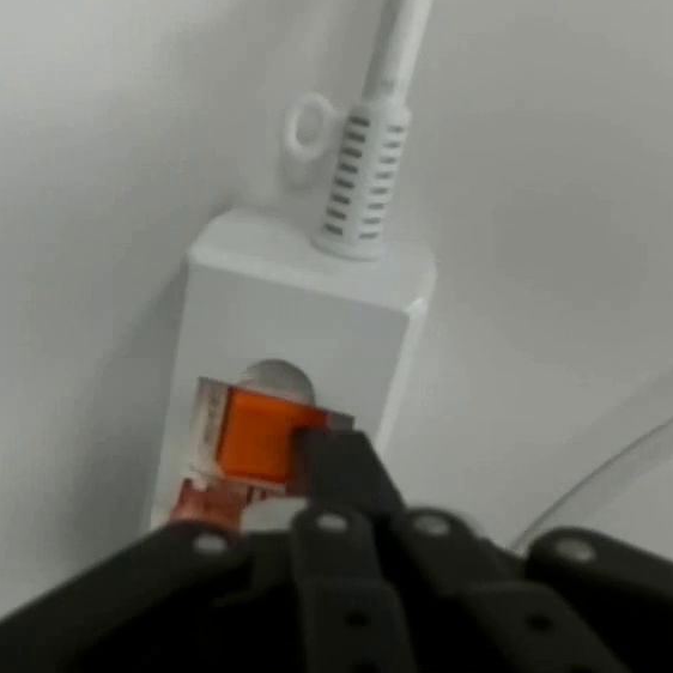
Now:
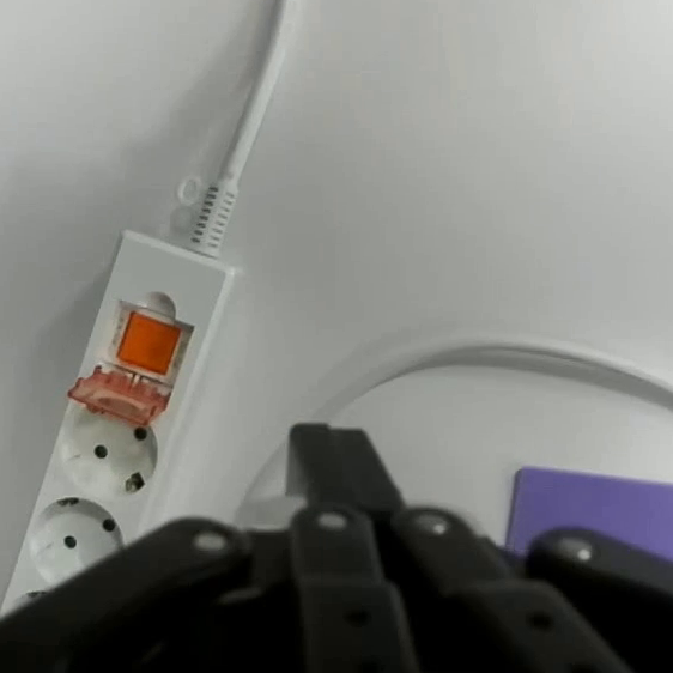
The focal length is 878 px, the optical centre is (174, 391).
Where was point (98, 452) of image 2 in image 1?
hidden
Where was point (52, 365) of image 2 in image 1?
[115, 440]
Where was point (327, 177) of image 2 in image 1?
[604, 49]
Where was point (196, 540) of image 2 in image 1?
on the gripper
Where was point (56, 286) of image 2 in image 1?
[97, 315]
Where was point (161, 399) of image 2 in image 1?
hidden
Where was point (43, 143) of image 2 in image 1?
[23, 63]
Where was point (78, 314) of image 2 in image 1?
[142, 357]
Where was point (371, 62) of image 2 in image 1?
out of view
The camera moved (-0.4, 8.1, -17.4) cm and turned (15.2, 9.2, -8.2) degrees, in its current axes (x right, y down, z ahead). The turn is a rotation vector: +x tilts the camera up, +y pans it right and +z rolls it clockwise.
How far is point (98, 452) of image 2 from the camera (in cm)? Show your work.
Same point in image 1: hidden, so can't triangulate
Depth by eye ≈ 37.4 cm
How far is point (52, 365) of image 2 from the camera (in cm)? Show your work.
Same point in image 1: (115, 440)
Lens distortion: small
Corrected for the turn = (115, 440) rotated by (-15.2, -9.2, 8.2) degrees = (-61, 667)
Parallax in y = 667 − 365 = 302 px
Pixels from centre = 667 − 391 = 276 px
Depth = (focal length × move down − pixels from centre × move ahead) / parallax = (878 × 8.1 − 276 × (-17.4)) / 302 = (7111.8 − (-4802.4)) / 302 = 11914.2 / 302 = 39.5 cm
